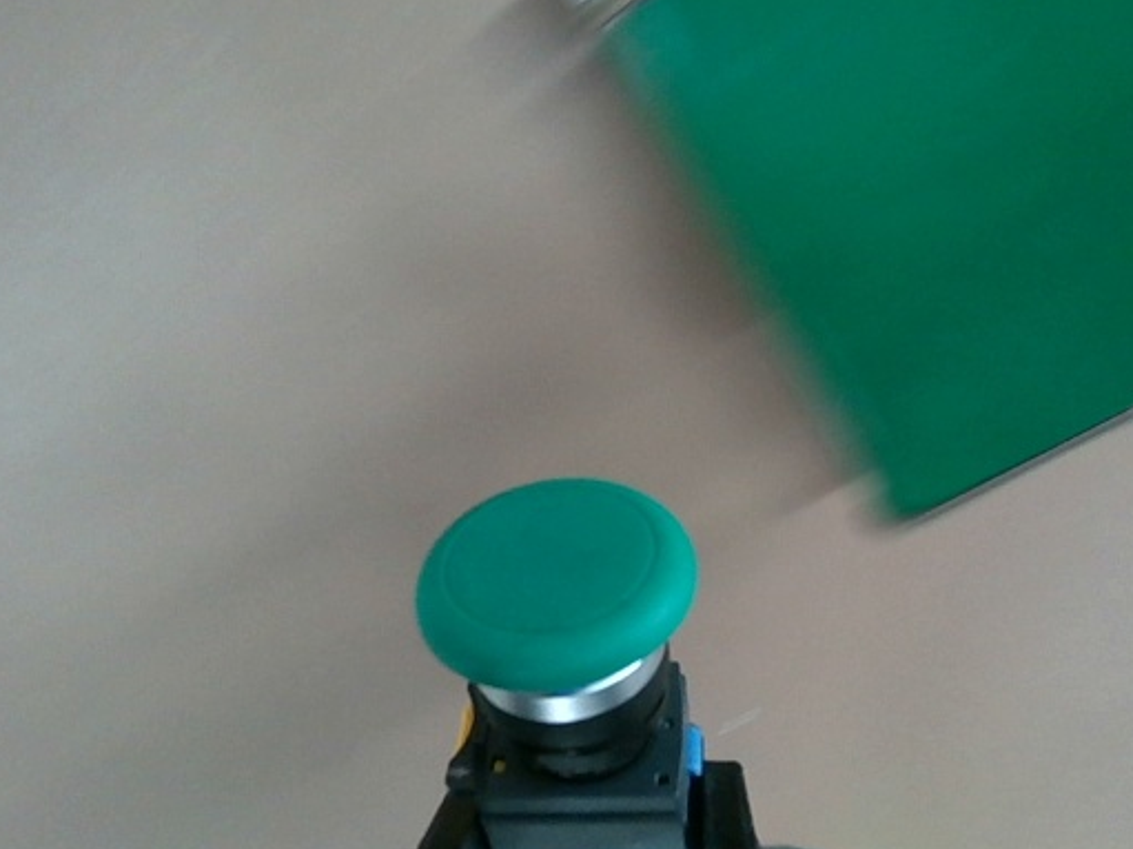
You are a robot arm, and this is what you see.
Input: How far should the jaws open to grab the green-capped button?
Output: 3.7 centimetres
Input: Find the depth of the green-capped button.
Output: 11.1 centimetres
